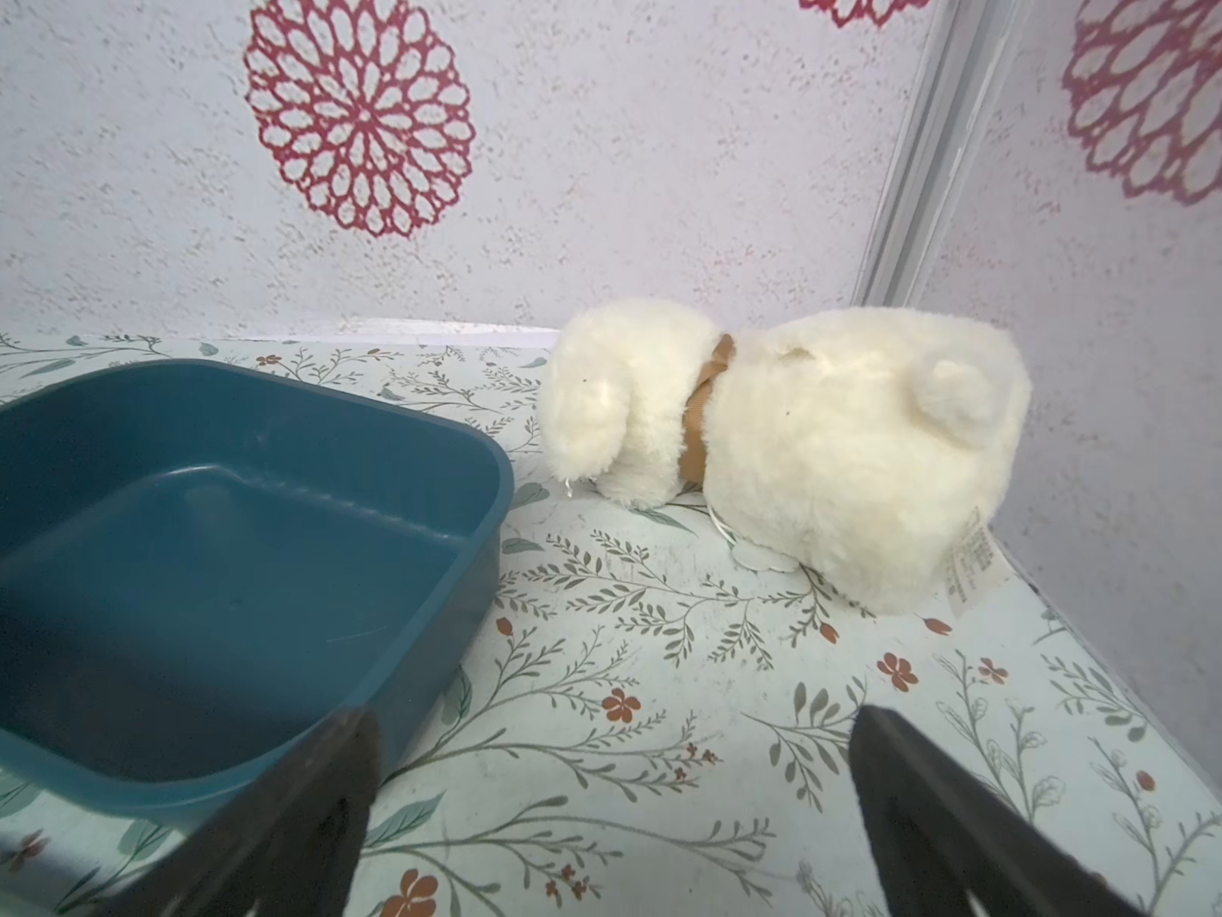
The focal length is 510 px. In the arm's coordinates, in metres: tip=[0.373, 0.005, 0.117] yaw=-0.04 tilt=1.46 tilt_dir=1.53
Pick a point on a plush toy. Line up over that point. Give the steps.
Plush toy: pixel (842, 425)
Where the gripper would land: below the image
Offset right in the image: about 0.084 m
Offset up in the image: about 0.117 m
Image right, in the arm's axes = (cos(yaw), sin(yaw)) = (cos(-0.04), sin(-0.04)) = (0.999, -0.040)
Image up, in the arm's axes = (-sin(yaw), cos(yaw)) = (0.040, 0.999)
Move = offset right * image right + offset up * image up = 0.084 * (0.999, -0.040) + 0.117 * (0.040, 0.999) = (0.089, 0.114) m
Goal = tip + move = (0.373, 0.005) + (0.089, 0.114) = (0.462, 0.119) m
Distance to move = sqrt(0.089^2 + 0.114^2) = 0.145 m
Lined up before moving (within 0.02 m)? 0.145 >= 0.02, so no
